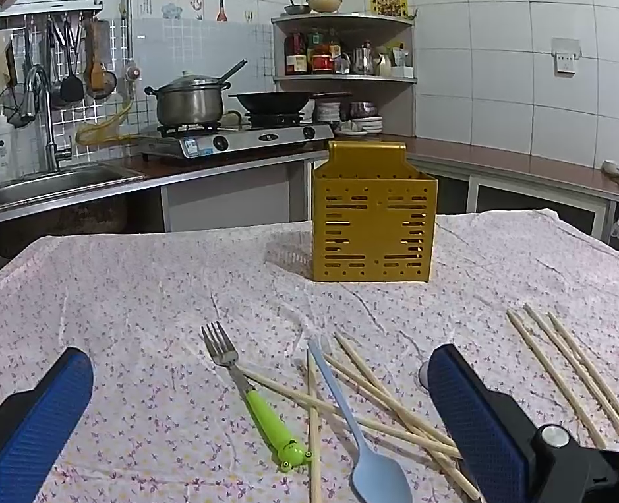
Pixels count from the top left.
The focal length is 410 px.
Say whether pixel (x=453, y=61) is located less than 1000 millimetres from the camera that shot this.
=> No
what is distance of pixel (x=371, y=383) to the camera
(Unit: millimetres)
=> It's roughly 335 millimetres from the lens.
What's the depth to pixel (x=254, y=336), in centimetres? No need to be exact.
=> 40 centimetres from the camera.
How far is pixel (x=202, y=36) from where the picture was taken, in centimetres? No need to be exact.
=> Estimated at 165 centimetres.
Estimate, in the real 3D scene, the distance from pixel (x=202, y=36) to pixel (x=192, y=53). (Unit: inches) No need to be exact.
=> Roughly 4 inches in a straight line.
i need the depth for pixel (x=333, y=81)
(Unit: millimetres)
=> Looks like 2189 millimetres.
